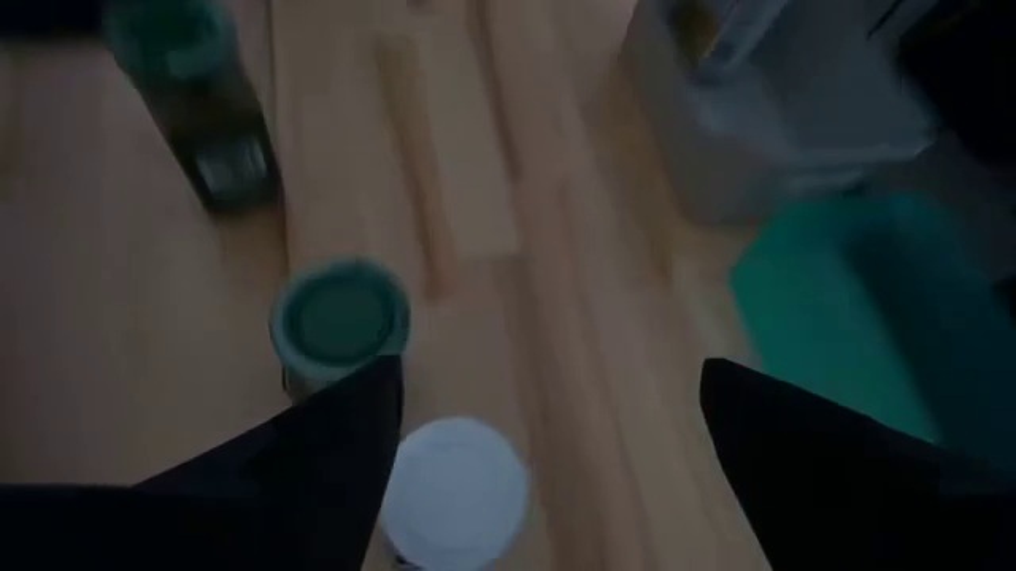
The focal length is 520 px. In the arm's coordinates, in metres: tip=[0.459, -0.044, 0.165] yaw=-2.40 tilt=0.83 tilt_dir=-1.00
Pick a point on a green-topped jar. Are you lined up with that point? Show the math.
Green-topped jar: at (170, 37)
Where the gripper would land if it went straight down: (506, 432)
Error right in the picture ≈ -0.136 m
Error up in the picture ≈ 0.145 m
Picture right, in the arm's axes = (cos(yaw), sin(yaw)) = (cos(-2.40), sin(-2.40)) = (-0.737, -0.675)
Picture up, in the arm's axes = (-sin(yaw), cos(yaw)) = (0.675, -0.737)
Move = error right · picture right + error up · picture up = -0.136 · (-0.737, -0.675) + 0.145 · (0.675, -0.737) = (0.198, -0.015) m
New position = tip + move = (0.459, -0.044) + (0.198, -0.015) = (0.657, -0.059) m
Distance to move = √(0.198² + (-0.015)²) = 0.199 m
Lined up (within 0.02 m)? 0.199 ≥ 0.02, so no
